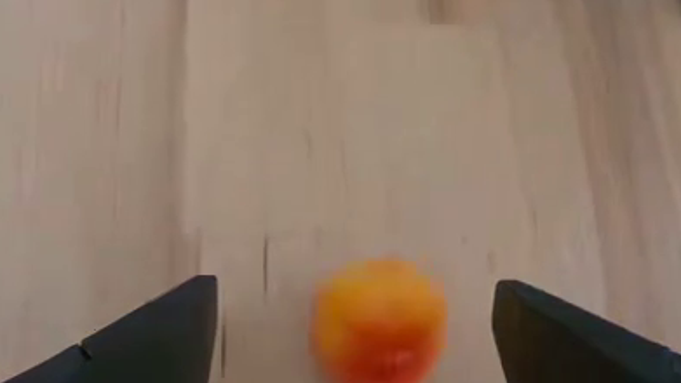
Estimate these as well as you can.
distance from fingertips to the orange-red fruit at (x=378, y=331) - 10 mm
